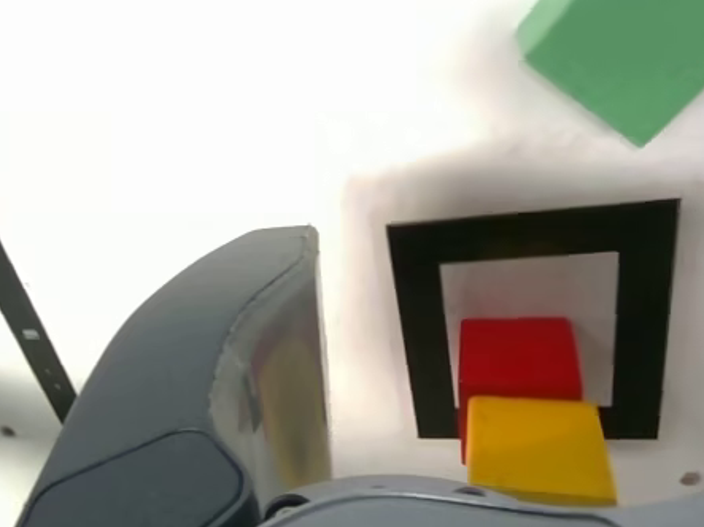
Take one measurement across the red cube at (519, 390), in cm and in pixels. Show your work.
Real size: about 4.0 cm
Opposite edges: (458, 390), (582, 390)
Size in the image = 582 - 458 = 124 px
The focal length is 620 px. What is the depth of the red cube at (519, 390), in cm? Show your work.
Distance from the camera = focal length * real size / size in the image = 620 * 4.0 / 124 = 20.0 cm
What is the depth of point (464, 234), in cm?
22.4
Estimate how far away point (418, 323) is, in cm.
24.8
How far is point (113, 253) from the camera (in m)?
0.264
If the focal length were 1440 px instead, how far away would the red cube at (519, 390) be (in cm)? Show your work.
Distance from the camera = focal length * real size / size in the image = 1440 * 4.0 / 124 = 46.5 cm
